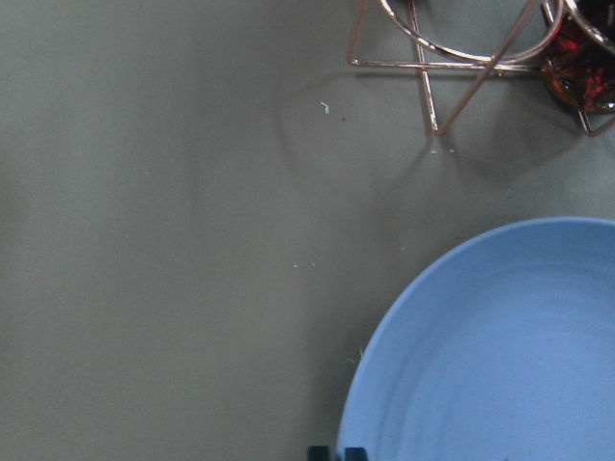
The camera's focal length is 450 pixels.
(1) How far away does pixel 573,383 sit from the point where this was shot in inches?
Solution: Roughly 8.0 inches from the viewpoint.
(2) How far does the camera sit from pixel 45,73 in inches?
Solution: Its depth is about 8.9 inches.
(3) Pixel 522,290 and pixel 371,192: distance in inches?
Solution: Close to 3.3 inches.
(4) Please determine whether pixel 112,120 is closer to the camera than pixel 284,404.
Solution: No
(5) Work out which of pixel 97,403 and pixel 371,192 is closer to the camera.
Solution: Looks like pixel 97,403.
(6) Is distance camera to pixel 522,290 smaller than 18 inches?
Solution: Yes
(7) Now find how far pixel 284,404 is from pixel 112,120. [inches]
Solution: approx 6.2 inches
